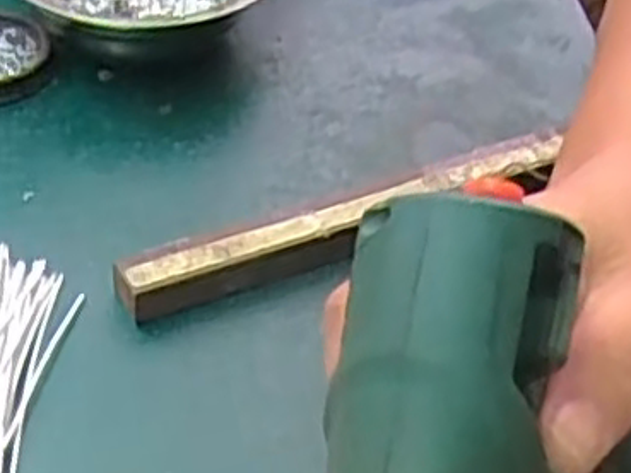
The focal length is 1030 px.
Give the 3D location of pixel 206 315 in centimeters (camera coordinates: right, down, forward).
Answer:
(-4.0, 2.8, 36.8)

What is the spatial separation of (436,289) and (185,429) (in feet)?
0.532

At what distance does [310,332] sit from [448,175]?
8.9cm

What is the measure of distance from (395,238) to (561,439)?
0.057 metres

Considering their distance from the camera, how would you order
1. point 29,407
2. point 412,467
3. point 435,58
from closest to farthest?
point 412,467 < point 29,407 < point 435,58

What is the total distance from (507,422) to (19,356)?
195mm

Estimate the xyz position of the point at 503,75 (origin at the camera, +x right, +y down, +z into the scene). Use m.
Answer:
(0.083, -0.072, 0.491)

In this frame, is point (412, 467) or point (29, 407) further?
point (29, 407)

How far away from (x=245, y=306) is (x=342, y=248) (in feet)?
0.139

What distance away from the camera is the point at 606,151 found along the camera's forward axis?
11.97 inches

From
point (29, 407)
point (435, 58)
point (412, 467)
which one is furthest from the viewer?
point (435, 58)

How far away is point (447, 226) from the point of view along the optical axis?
0.197 metres

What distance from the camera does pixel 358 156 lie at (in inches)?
17.29

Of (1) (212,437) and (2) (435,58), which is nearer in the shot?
(1) (212,437)

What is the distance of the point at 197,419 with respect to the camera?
336 mm

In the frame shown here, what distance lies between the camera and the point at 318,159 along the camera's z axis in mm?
434

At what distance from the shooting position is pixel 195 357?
355 mm

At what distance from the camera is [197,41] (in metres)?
0.463

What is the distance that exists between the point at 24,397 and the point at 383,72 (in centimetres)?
23.4

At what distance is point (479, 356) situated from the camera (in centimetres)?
19.0

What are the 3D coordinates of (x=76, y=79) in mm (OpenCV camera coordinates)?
(-106, -70, 454)

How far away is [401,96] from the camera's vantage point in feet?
1.547

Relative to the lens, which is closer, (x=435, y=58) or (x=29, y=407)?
(x=29, y=407)
